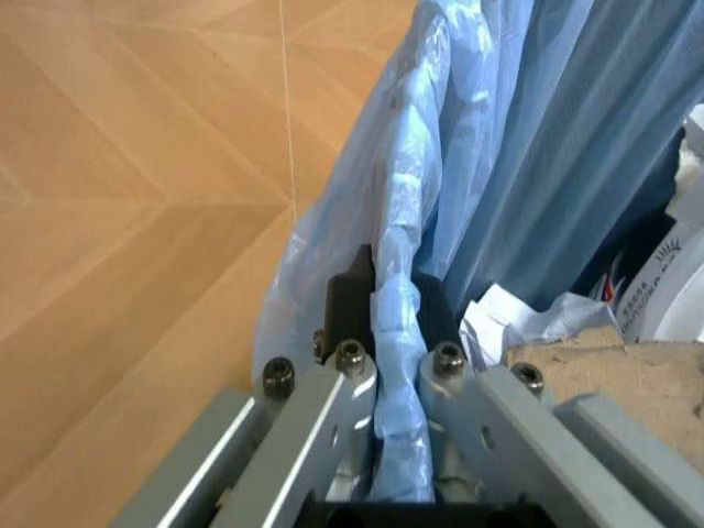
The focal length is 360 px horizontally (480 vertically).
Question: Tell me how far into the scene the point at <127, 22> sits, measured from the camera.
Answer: Maybe 79.6 cm.

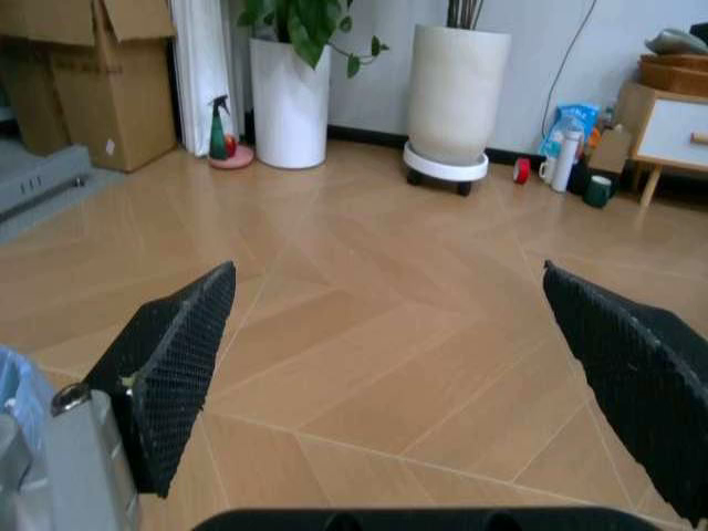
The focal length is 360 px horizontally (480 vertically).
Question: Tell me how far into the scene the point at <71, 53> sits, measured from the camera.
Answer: Maybe 135.5 cm.

